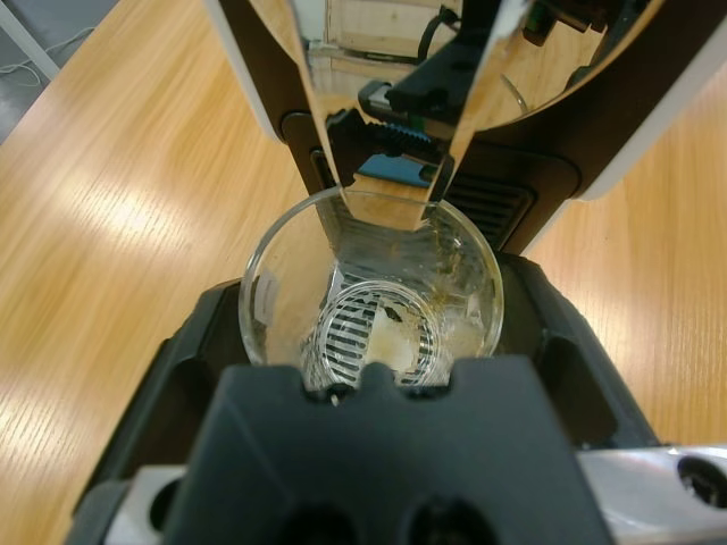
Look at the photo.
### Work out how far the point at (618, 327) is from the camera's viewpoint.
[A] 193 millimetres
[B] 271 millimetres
A

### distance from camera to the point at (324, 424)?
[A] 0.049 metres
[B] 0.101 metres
A

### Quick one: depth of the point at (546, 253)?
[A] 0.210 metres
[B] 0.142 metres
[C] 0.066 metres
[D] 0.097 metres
A

